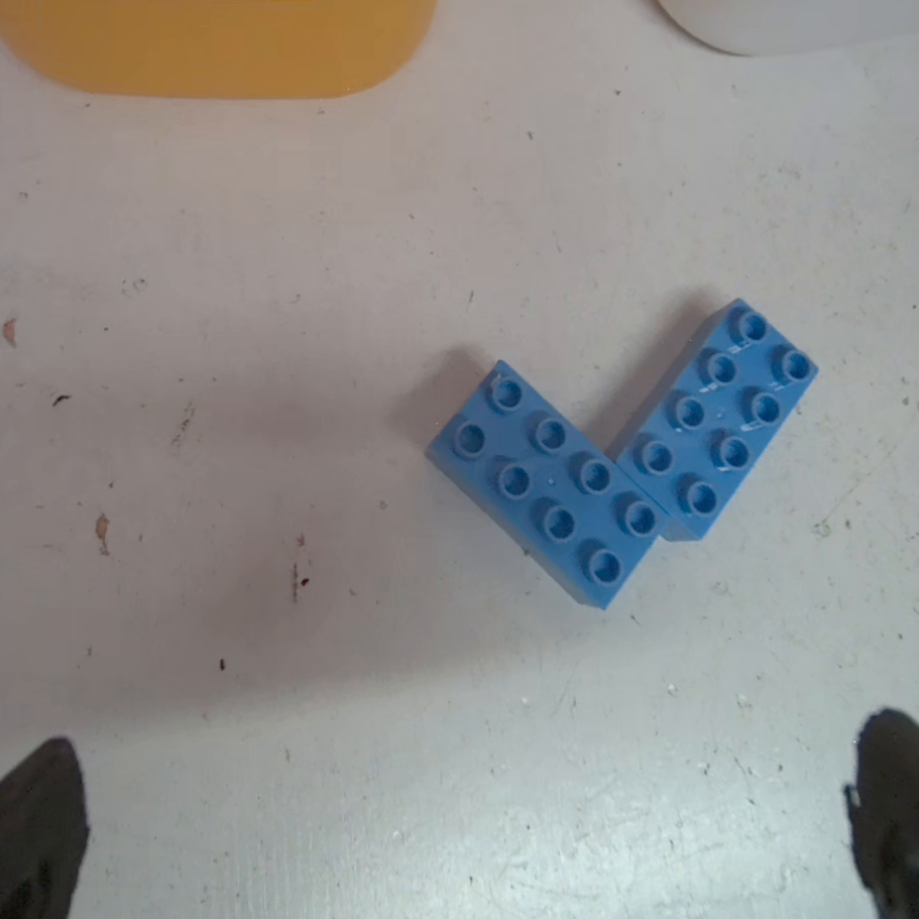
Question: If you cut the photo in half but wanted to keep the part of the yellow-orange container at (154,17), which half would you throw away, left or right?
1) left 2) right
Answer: 2

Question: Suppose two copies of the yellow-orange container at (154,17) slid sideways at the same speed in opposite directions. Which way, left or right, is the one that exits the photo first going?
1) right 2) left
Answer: 2

